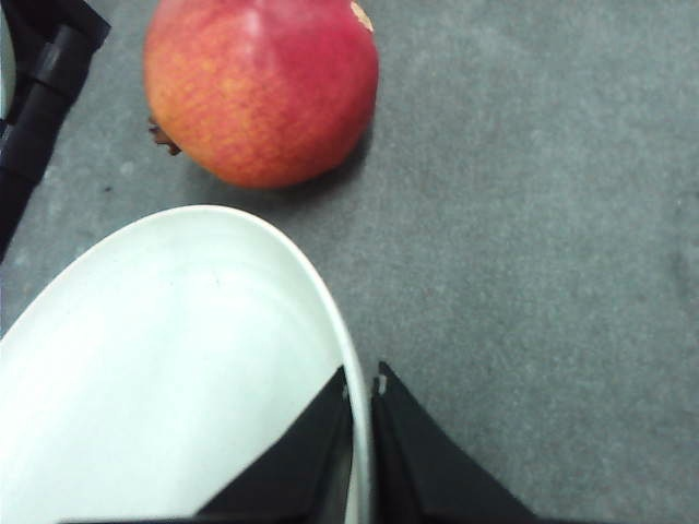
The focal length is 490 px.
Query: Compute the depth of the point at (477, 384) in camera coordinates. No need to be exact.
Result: 16 cm
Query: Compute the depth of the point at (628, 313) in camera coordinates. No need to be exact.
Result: 15 cm
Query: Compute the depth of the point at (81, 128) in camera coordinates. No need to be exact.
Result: 28 cm
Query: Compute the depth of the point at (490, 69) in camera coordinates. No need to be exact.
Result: 20 cm
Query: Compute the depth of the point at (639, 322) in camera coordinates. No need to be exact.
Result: 15 cm
